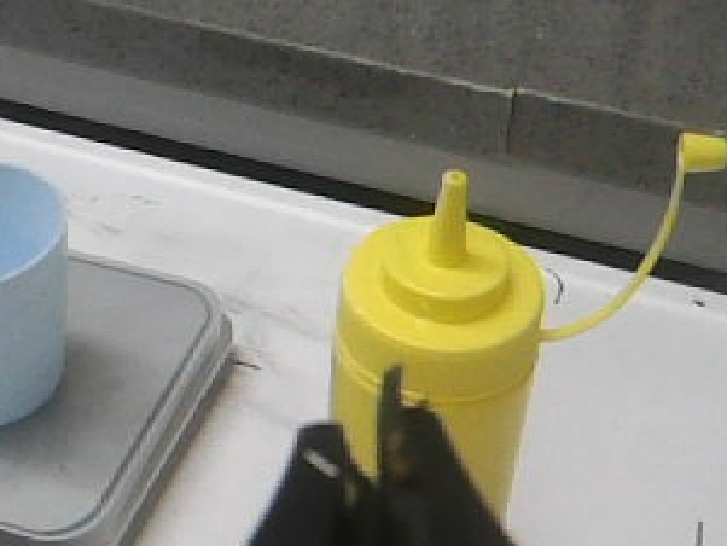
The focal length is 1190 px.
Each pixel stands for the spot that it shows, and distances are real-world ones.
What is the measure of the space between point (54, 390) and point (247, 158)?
0.224 m

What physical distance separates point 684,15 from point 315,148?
0.692 ft

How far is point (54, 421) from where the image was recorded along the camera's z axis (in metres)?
0.463

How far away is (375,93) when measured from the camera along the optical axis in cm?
58.8

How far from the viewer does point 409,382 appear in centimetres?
35.1

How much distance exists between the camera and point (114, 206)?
0.635 m

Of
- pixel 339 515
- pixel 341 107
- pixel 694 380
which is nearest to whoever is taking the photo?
pixel 339 515

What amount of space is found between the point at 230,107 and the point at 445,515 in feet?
1.828

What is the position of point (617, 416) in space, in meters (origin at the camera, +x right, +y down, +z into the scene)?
(0.113, 0.064, 0.541)

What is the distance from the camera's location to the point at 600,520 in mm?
496

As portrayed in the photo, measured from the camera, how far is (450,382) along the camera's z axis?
350 mm

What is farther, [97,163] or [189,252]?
[97,163]

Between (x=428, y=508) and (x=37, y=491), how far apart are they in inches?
14.67

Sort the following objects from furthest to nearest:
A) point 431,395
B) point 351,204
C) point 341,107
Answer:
point 351,204
point 341,107
point 431,395

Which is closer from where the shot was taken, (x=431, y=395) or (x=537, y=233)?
(x=431, y=395)

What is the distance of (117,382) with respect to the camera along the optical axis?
1.576ft

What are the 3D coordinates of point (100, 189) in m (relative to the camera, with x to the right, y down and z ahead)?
(-0.143, -0.045, 0.645)

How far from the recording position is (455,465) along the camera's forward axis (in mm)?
103

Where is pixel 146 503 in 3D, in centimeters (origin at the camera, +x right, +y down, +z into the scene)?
(-8.7, 9.1, 48.2)

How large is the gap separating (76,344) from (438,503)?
0.419 meters

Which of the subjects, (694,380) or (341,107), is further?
(341,107)

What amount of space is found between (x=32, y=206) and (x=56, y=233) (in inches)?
1.19

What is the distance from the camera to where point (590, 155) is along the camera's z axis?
573mm
